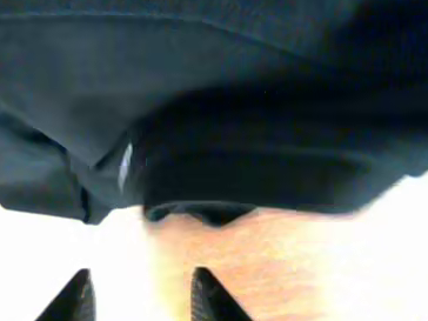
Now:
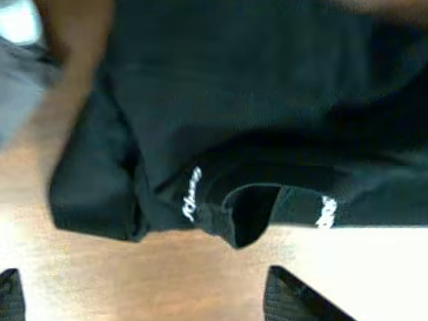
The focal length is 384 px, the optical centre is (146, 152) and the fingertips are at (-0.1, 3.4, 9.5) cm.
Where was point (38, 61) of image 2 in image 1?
out of view
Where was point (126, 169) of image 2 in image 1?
[48, 143]
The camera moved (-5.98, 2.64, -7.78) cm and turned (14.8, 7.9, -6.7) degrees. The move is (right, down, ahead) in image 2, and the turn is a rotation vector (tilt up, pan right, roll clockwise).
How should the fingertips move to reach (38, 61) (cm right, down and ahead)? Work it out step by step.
Match in image 1: out of view, so can't triangulate
Depth by eye: about 23.4 cm
Right of the camera = (x - centre x) * depth / focal length = (38 - 146) * 23.4 / 384 = -6.6 cm
Down from the camera = (y - centre y) * depth / focal length = (61 - 152) * 23.4 / 384 = -5.5 cm
Offset = (right, down, depth) - fingertips = (-6.6, -5.5, 23.4) - (-0.1, 3.4, 9.5) = (-6.5, -8.9, 13.9) cm
Between the fingers? no
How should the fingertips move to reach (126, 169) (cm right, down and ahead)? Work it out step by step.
Match in image 1: (48, 143)
Lens distortion: small
With the camera's turn undone = (48, 143) rotated by (-14.8, -7.9, 6.7) degrees = (-18, 230)
Shift in x = -18 - 126 = -144 px
Pixels from centre = -18 - 146 = -164 px
Depth = (focal length * move right - pixels from centre * move ahead) / shift = (384 * (-5.98) - (-164) * (-7.78)) / (-144) = (-2296.32 - 1275.92) / (-144) = -3572.24 / (-144) = 24.8 cm
Right of the camera = (x - centre x) * depth / focal length = (126 - 146) * 24.8 / 384 = -1.3 cm
Down from the camera = (y - centre y) * depth / focal length = (169 - 152) * 24.8 / 384 = 1.1 cm
Offset = (right, down, depth) - fingertips = (-1.3, 1.1, 24.8) - (-0.1, 3.4, 9.5) = (-1.2, -2.3, 15.3) cm
Between the fingers? no
